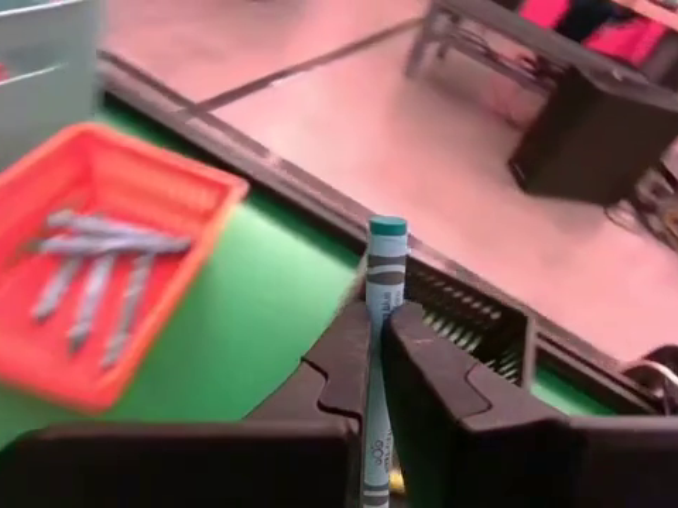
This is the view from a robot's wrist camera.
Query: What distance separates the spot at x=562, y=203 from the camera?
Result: Depth: 228.2 centimeters.
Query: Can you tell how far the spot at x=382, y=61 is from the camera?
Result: The spot at x=382, y=61 sits about 288.9 centimeters away.
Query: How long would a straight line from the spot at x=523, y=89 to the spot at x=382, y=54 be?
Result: 91.7 centimeters or so.
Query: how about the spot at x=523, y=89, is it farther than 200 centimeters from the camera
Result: Yes
